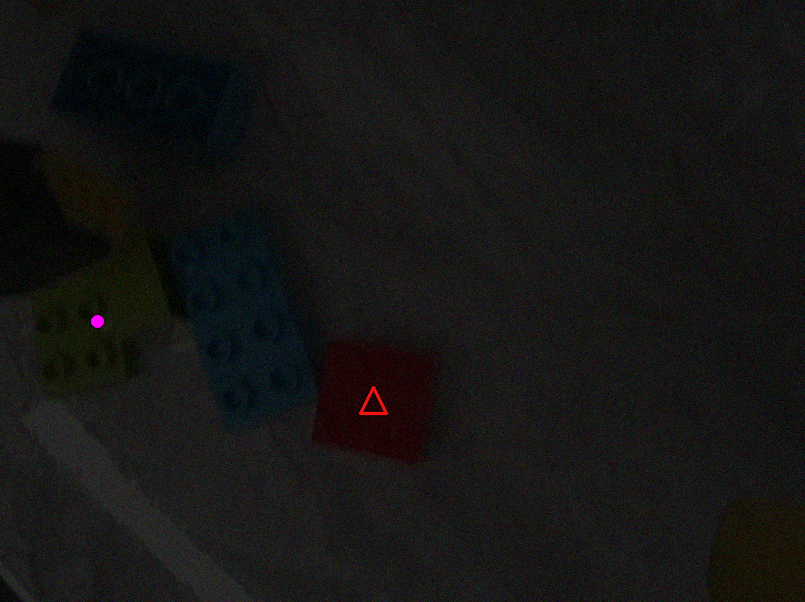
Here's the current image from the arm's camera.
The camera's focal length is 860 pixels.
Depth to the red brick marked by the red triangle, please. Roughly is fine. Looks like 25 centimeters.
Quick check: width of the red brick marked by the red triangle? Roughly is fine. 3 centimeters
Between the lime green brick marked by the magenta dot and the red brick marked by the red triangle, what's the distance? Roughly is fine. ~10 centimeters
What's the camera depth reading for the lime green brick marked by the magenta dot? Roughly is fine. Looks like 29 centimeters.
